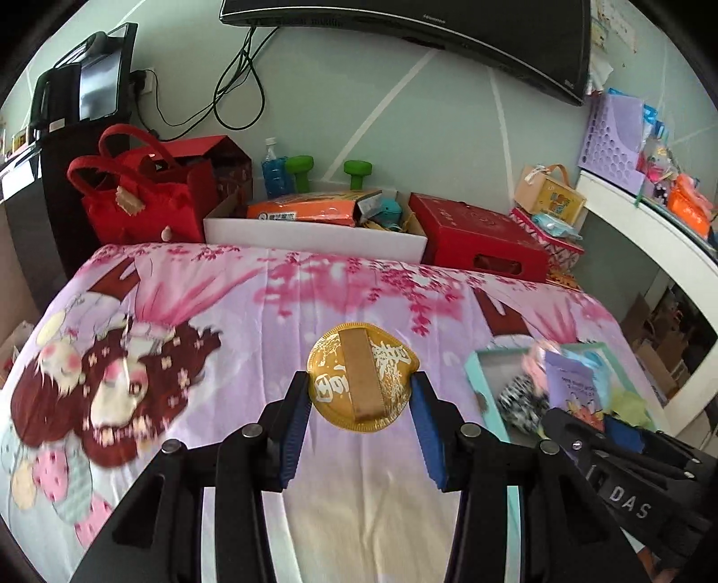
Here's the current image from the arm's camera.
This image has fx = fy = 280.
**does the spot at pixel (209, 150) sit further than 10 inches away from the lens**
Yes.

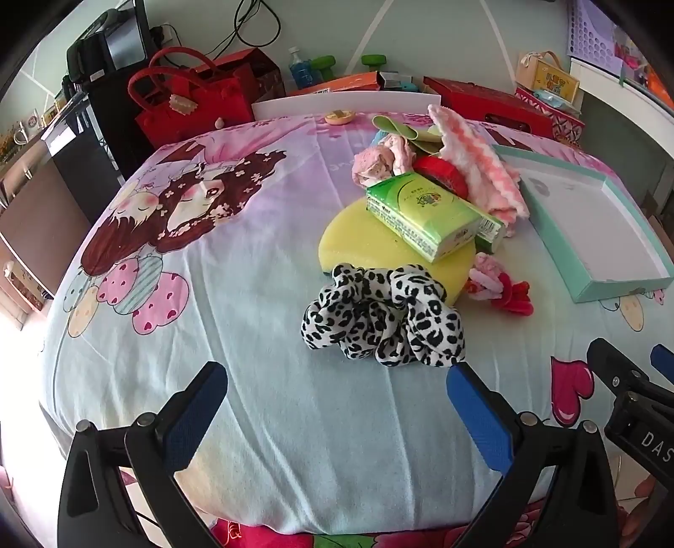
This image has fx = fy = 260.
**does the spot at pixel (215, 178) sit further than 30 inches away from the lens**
No.

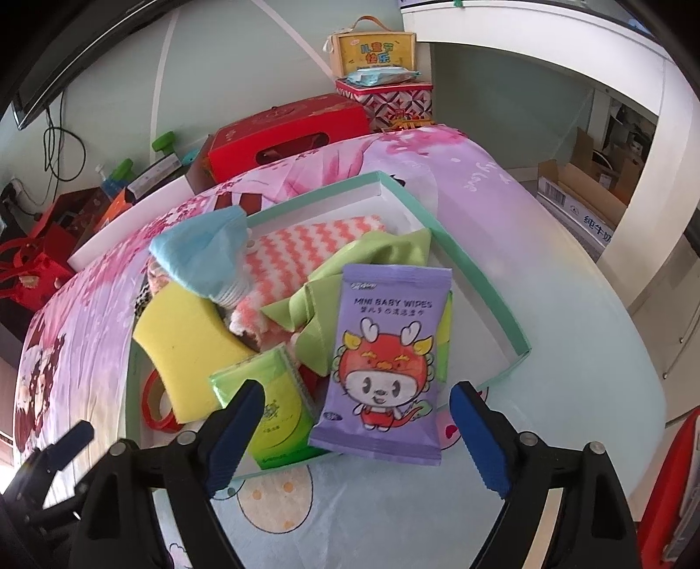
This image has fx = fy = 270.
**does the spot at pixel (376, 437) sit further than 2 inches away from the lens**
Yes.

